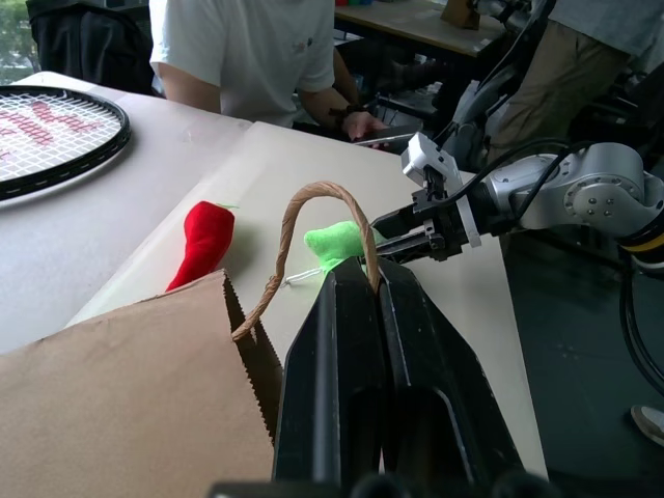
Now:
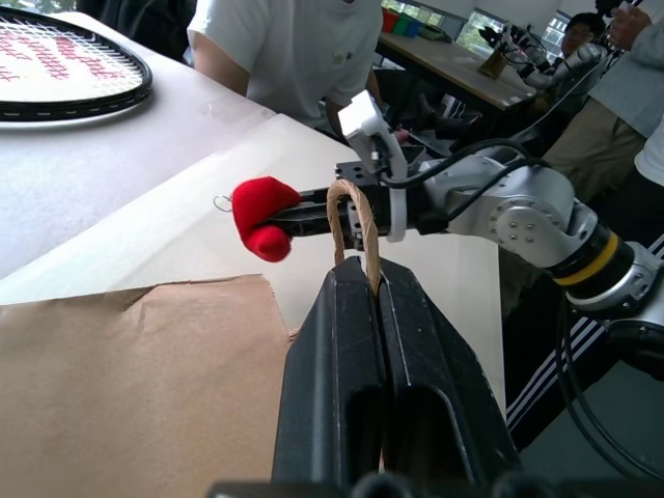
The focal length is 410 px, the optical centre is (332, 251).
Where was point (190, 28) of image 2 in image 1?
[152, 60]
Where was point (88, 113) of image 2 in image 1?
[80, 171]
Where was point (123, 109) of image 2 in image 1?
[110, 158]
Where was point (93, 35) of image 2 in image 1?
[64, 92]
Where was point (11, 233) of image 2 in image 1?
[44, 301]
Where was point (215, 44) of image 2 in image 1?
[179, 69]
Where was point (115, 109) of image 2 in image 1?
[103, 160]
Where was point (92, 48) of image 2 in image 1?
[66, 105]
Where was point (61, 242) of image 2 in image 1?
[89, 298]
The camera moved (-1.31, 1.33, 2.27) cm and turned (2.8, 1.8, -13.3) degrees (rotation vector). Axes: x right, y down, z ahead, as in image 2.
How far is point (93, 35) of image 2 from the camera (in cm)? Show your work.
In image 1: (64, 92)
Lens distortion: small
Without the rotation = (64, 92) rotated by (-2.8, -1.8, 13.3) degrees = (93, 53)
Disparity in y = 53 - 35 = 18 px
Pixels from centre = 53 - 251 = -198 px
Depth = (focal length × move down - pixels from centre × move ahead) / disparity = (410 × 1.33 - (-198) × 2.27) / 18 = (545.3 - (-449.46)) / 18 = 994.76 / 18 = 55.3 cm
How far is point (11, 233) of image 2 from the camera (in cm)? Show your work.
In image 1: (44, 301)
Lens distortion: too large to triangulate
Depth by eye ≈ 29.1 cm
